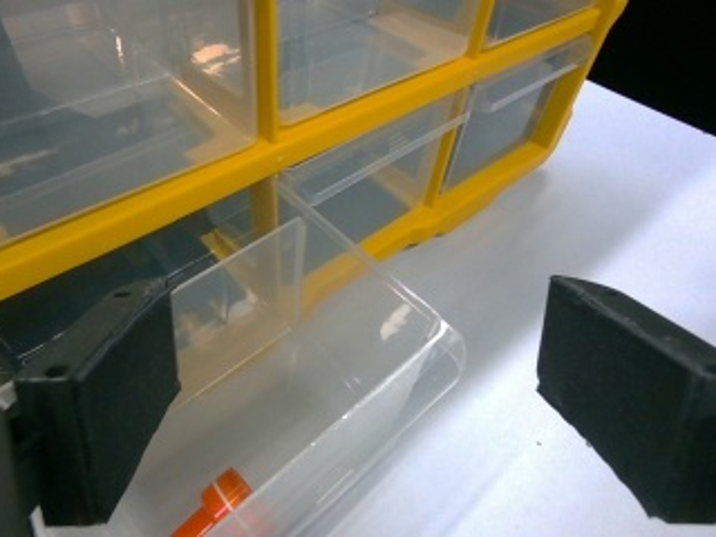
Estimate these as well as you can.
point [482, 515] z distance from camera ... 0.213 metres
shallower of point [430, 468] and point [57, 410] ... Point [57, 410]
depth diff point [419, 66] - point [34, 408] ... 0.160 metres
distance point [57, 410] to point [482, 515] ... 0.199 metres
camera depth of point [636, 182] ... 0.398 metres
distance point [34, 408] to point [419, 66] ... 0.206 metres
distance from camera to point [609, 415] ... 0.066 metres
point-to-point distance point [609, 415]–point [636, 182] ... 0.390 metres
